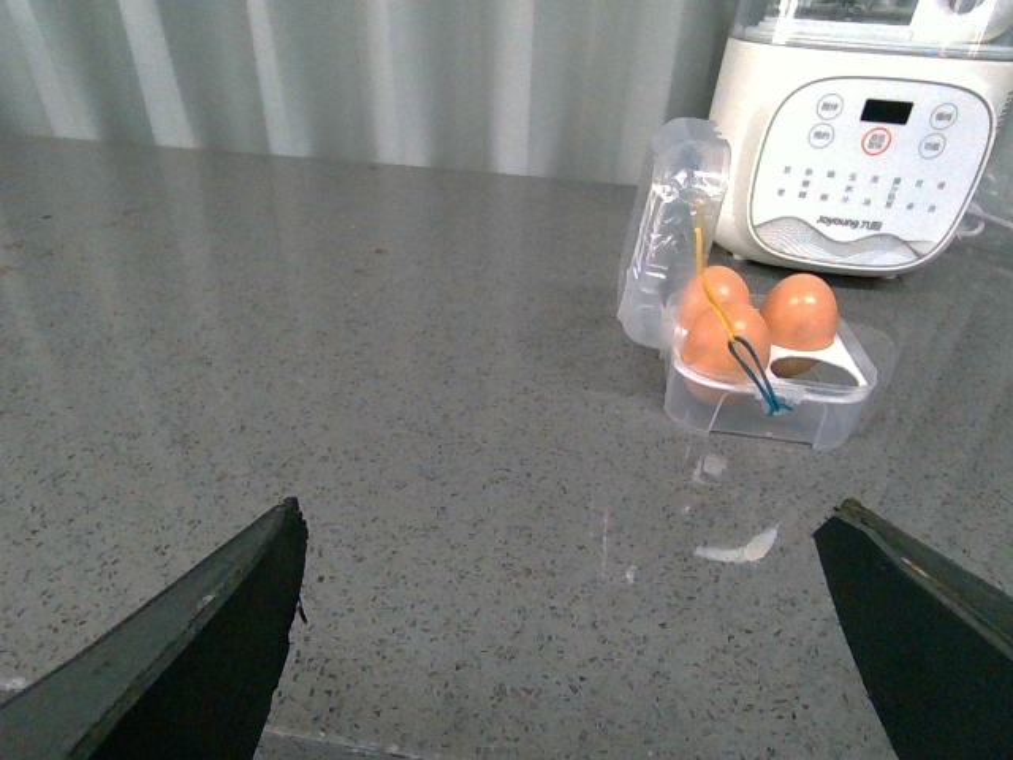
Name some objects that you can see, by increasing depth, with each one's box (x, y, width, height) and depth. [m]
- clear plastic egg carton: [665, 320, 213, 130], 0.308 m
- brown egg: [681, 302, 90, 102], 0.317 m
- brown egg: [760, 274, 79, 103], 0.344 m
- brown egg: [676, 264, 74, 65], 0.345 m
- white kitchen appliance: [711, 0, 302, 276], 0.448 m

